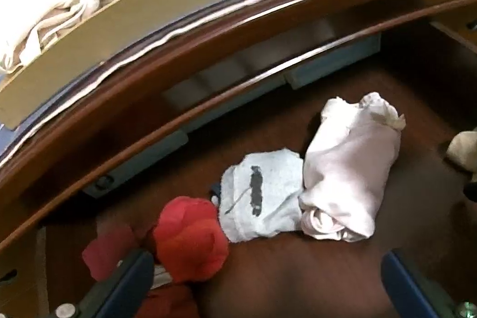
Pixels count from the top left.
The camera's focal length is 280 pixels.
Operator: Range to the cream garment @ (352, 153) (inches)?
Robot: 8.2 inches
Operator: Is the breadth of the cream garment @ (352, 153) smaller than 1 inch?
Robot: no
